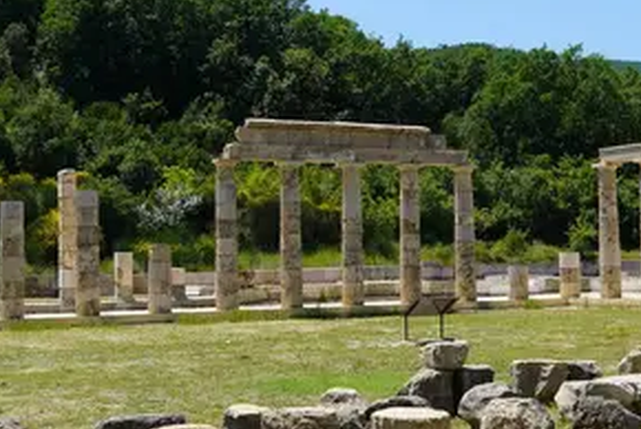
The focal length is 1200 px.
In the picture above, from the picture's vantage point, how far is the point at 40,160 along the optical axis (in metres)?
55.3

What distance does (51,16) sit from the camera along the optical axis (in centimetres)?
6895

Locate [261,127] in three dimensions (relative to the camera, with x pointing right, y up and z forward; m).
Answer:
(-1.74, 2.62, 36.23)

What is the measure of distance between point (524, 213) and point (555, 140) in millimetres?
13539

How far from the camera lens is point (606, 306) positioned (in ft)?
120

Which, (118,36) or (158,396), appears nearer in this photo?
(158,396)

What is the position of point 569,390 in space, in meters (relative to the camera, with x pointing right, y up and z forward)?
(2.86, -2.03, 13.61)

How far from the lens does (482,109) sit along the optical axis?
73713mm

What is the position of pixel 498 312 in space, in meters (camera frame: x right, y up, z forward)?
(5.29, -2.93, 35.30)

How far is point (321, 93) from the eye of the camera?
225 ft

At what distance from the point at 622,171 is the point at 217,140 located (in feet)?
75.2

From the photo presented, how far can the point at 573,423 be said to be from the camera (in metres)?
12.3

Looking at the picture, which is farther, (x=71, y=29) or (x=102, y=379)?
(x=71, y=29)

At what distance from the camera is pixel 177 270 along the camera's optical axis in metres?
44.4

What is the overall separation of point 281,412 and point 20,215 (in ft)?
81.0

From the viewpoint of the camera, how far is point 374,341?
82.6ft

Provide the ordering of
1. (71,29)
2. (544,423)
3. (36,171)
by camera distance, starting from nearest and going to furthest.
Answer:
(544,423) < (36,171) < (71,29)

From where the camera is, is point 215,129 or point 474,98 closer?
point 215,129

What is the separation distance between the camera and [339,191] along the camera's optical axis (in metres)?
56.8

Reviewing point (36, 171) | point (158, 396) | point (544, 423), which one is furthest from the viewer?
point (36, 171)

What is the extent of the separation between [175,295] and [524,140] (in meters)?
37.5

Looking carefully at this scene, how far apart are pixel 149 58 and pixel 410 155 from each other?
3523cm

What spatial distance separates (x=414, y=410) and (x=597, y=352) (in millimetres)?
10873
